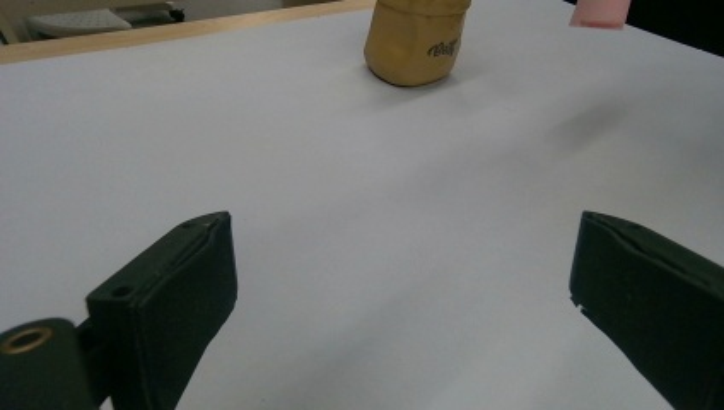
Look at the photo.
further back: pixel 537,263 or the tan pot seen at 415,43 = tan pot seen at 415,43
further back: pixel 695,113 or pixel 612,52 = pixel 612,52
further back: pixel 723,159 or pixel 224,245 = pixel 723,159
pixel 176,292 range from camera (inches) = 2.6
